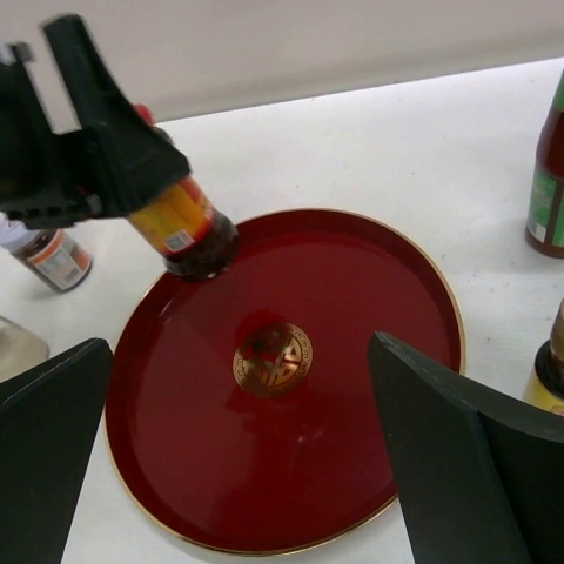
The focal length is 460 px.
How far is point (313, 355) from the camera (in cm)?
38.0
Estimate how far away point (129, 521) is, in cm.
35.8
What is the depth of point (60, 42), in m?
0.221
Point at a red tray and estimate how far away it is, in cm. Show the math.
Pixel: (244, 434)
Endpoints: (193, 542), (362, 217)
Size in the image = √((362 - 193)² + (542 - 217)²) = 366 px
True size ≈ 29.6 cm
Depth = focal length × true size / size in the image = 460 × 29.6 / 366 = 37.2 cm
